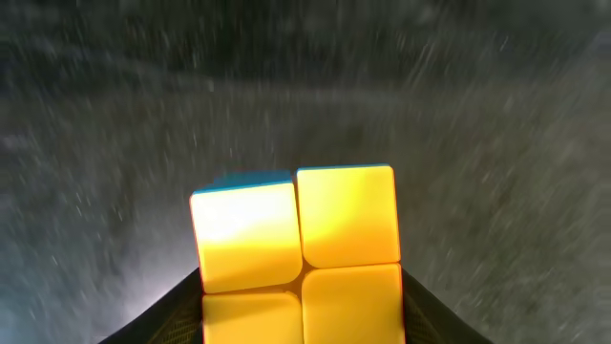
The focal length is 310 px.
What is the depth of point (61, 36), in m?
0.20
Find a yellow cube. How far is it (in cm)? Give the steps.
Location: (244, 216)
Edges: (240, 185), (254, 287)
Size in pixels = √((254 − 240)² + (287 − 185)²) = 103 px
Real size ≈ 2.5 cm
Depth = focal length × real size ÷ size in pixels = 310 × 2.5 ÷ 103 = 7.5 cm
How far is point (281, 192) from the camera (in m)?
0.08
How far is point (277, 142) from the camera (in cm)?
19.7
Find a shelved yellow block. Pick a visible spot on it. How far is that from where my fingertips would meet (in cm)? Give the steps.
Where the fingertips would meet: at (304, 271), depth ≈ 9.9 cm
Shelved yellow block: at (345, 194), depth ≈ 8.1 cm
Forward = object depth − fingertip depth = 8.1 − 9.9 = -1.8 cm
Right of the fingertips ≈ 1.0 cm
Down from the fingertips ≈ -2.6 cm
Straight-line distance = √(forward² + right² + down²) = √((-1.8)² + 1.0² + (-2.6)²) = 3.3 cm
